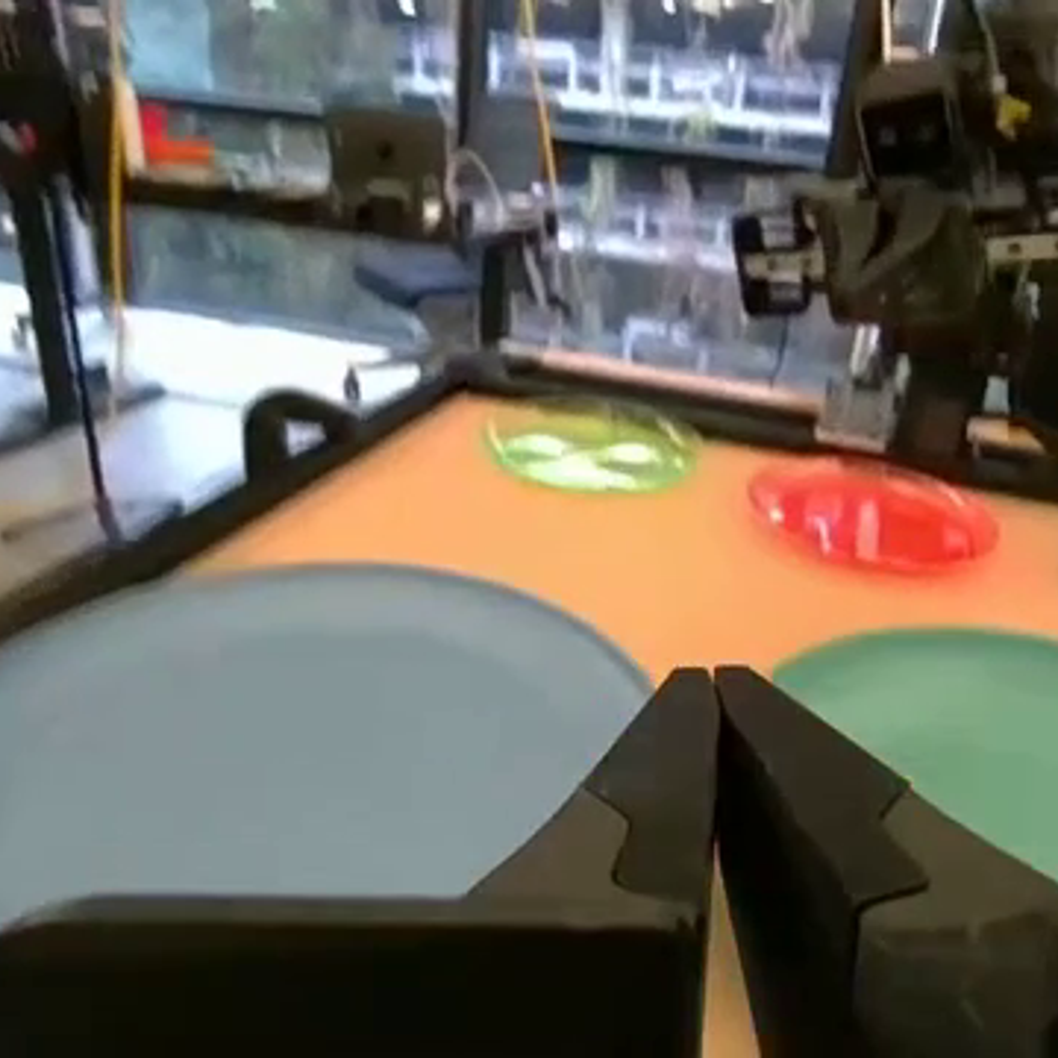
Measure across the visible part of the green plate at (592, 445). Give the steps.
True size ~ 14.3 cm
Opposite edges: (489, 448), (697, 448)
Apparent size = 697 - 489 = 208 px
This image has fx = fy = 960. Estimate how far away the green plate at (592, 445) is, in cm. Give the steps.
Depth = focal length * true size / apparent size = 960 * 14.3 / 208 = 66.0 cm
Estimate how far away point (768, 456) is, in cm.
68.1
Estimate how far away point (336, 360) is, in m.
3.445
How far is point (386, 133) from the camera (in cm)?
209.9
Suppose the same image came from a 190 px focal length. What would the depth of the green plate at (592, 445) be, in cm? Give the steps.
Depth = focal length * true size / apparent size = 190 * 14.3 / 208 = 13.1 cm
